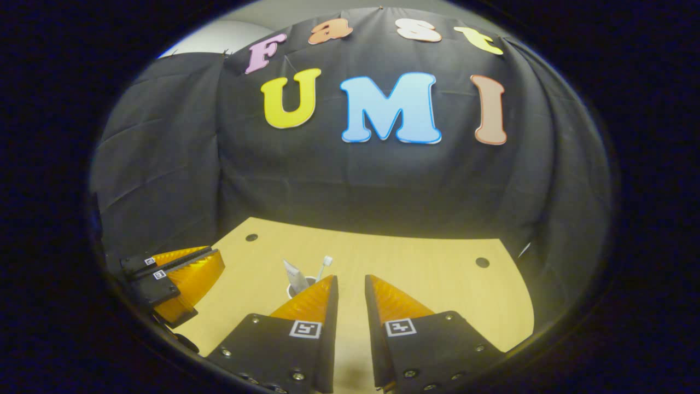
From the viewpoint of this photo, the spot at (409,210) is 25.0 in away.
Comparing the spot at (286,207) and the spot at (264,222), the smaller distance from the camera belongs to the spot at (264,222).
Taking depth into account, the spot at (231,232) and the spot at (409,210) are 28.2 in apart.
